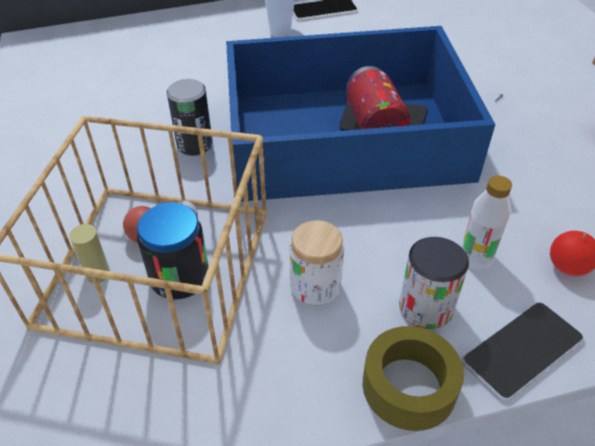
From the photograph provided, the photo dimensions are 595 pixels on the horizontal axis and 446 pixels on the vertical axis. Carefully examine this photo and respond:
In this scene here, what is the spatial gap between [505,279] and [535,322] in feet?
0.269

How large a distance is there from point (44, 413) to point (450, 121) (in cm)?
80.1

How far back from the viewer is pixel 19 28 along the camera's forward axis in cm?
137.4

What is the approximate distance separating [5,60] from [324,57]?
704mm

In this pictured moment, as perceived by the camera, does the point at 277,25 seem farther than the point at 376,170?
Yes

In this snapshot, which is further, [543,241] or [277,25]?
[277,25]

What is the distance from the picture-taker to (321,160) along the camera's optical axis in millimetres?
943

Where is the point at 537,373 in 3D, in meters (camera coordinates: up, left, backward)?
(-0.187, -0.298, -0.767)

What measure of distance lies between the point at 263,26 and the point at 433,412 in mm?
981

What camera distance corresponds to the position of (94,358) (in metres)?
0.788

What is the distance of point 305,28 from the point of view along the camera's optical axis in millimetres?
1370

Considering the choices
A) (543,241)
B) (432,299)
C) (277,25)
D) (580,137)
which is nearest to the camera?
(432,299)

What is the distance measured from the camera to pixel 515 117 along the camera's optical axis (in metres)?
1.138

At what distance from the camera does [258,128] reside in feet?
3.660

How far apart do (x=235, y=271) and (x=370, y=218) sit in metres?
0.232

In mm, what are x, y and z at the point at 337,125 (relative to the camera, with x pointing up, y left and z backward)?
(179, -74, -1120)

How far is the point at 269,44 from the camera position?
3.630 ft

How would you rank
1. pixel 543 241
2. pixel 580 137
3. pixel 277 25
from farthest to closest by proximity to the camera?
pixel 277 25
pixel 580 137
pixel 543 241

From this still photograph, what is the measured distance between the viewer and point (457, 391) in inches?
27.79

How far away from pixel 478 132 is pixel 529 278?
9.11 inches

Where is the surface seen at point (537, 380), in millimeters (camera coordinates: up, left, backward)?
(-196, -299, -770)

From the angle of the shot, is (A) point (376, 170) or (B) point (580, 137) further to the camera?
(B) point (580, 137)

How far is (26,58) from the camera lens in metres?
1.296
